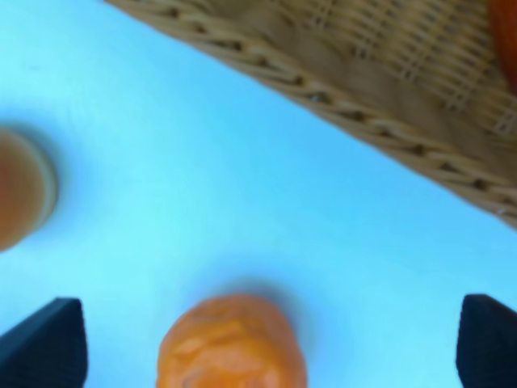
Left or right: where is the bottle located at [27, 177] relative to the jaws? Left.
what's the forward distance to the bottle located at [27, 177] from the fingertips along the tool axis About 4.6 inches.
